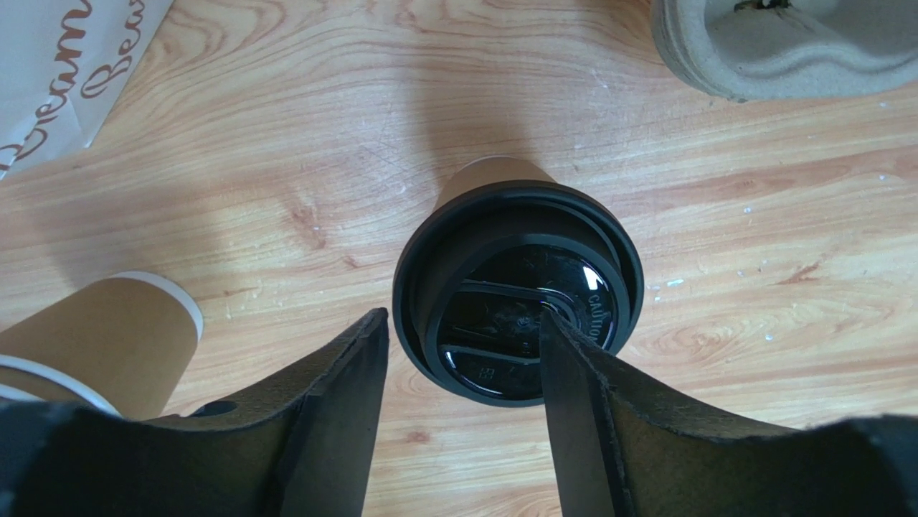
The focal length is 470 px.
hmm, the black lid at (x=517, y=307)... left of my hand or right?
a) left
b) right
b
